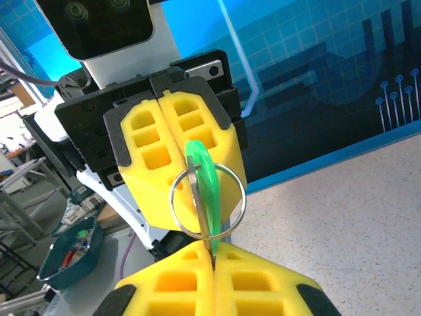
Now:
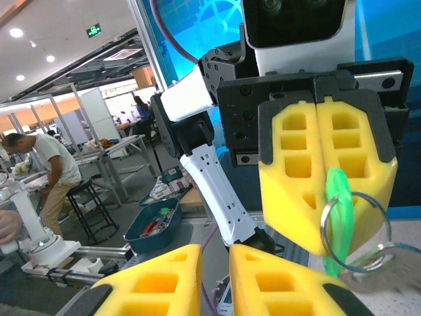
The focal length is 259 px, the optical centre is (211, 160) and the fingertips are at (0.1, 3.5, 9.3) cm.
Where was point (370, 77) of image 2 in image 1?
[197, 69]
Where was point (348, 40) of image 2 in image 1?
[169, 38]
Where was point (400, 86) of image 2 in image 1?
[223, 71]
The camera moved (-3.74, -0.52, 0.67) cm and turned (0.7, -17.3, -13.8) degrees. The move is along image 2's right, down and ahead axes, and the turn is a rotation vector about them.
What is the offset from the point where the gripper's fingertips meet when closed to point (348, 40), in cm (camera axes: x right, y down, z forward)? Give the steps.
Same point in image 1: (169, 38)
Lens distortion: small
With the camera's turn undone = (169, 38) rotated by (-0.7, 17.3, 13.8) degrees = (277, 43)
Disparity in x = 277 − 348 = -71 px
Pixels from centre = 277 − 211 = 66 px
Depth = (focal length × move right − pixels from centre × move ahead) ÷ disparity = (259 × (-3.74) − 66 × 0.67) ÷ (-71) = (-968.66 − 44.22) ÷ (-71) = -1012.88 ÷ (-71) = 14.3 cm
Right of the camera ≈ 7.8 cm
Down from the camera ≈ -6.7 cm
From the fingertips = (right, down, depth) − fingertips = (7.8, -6.7, 14.3) − (0.1, 3.5, 9.3) = (7.7, -10.2, 5.0) cm
Would the fingertips close on that exact spot? no
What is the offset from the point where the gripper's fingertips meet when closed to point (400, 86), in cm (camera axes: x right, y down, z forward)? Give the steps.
Same point in image 1: (223, 71)
Lens distortion: small
With the camera's turn undone = (223, 71) rotated by (-0.7, 17.3, 13.8) degrees = (327, 84)
Disparity in x = 327 − 400 = -73 px
Pixels from centre = 327 − 211 = 116 px
Depth = (focal length × move right − pixels from centre × move ahead) ÷ disparity = (259 × (-3.74) − 116 × 0.67) ÷ (-73) = (-968.66 − 77.72) ÷ (-73) = -1046.38 ÷ (-73) = 14.3 cm
Right of the camera ≈ 10.6 cm
Down from the camera ≈ -4.2 cm
From the fingertips = (right, down, depth) − fingertips = (10.6, -4.2, 14.3) − (0.1, 3.5, 9.3) = (10.5, -7.7, 5.0) cm
Would the fingertips close on that exact spot? no
